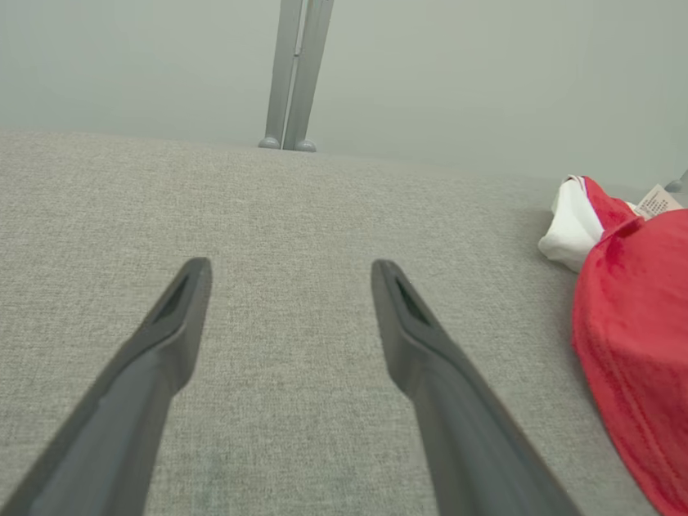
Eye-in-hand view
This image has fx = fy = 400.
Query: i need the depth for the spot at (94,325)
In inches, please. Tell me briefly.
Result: The distance between the lens and the spot at (94,325) is 7.0 in.
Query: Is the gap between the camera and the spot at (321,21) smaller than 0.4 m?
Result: no
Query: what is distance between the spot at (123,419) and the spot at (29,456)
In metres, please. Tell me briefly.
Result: The estimated distance from the spot at (29,456) to the spot at (123,419) is 0.120 m.
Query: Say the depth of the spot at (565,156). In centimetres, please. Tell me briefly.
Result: The camera sees the spot at (565,156) at a depth of 91.5 cm.
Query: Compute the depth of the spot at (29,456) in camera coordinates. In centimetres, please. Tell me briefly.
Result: The camera is separated from the spot at (29,456) by 13.3 cm.
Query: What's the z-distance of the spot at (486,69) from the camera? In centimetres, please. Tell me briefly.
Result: Measured from the camera, the spot at (486,69) is 73.4 cm away.
